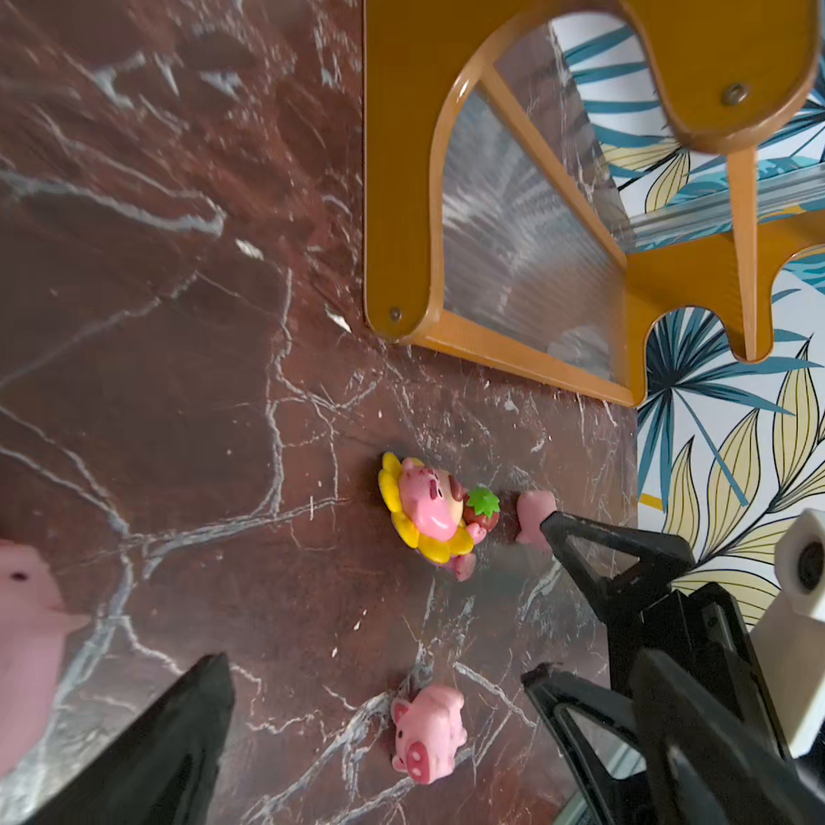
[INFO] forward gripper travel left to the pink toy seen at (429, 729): 3 inches.
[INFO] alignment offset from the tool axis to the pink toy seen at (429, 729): 0 inches to the left, then 5 inches down.
